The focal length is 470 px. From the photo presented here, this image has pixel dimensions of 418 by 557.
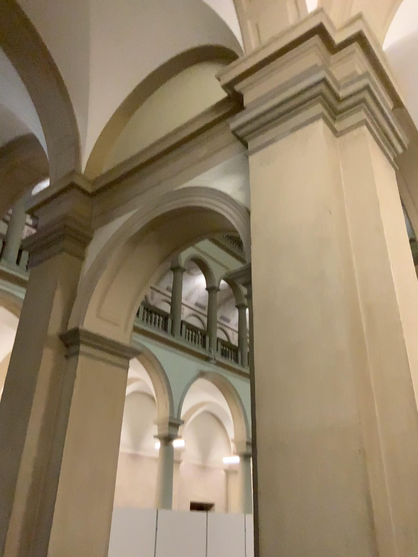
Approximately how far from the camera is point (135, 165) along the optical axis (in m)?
4.35

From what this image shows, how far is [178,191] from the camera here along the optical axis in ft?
12.6

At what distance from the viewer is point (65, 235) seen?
177 inches

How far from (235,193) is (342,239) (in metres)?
1.13

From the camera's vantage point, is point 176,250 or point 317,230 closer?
point 317,230

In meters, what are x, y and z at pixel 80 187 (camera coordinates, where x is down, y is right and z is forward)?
(-0.91, -1.31, 4.72)

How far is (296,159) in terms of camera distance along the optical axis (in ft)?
9.46

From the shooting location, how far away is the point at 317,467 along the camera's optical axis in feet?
6.74

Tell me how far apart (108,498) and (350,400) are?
2532 mm

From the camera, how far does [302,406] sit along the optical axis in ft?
7.26

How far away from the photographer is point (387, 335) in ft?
7.58

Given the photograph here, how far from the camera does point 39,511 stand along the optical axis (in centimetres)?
345

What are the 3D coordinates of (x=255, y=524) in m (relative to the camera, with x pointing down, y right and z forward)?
(1.17, 0.21, 2.21)

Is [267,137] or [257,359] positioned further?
[267,137]

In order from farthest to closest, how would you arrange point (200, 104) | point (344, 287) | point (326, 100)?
point (200, 104) → point (326, 100) → point (344, 287)

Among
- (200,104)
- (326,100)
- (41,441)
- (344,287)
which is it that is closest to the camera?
(344,287)

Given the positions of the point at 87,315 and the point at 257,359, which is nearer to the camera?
the point at 257,359

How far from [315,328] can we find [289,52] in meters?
2.02

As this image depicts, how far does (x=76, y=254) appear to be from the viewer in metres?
4.39

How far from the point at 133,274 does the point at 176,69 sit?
213cm

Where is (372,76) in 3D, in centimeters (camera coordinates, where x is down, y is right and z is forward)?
(-143, 115, 332)

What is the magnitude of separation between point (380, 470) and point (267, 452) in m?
0.51

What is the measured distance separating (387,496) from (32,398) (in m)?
2.88
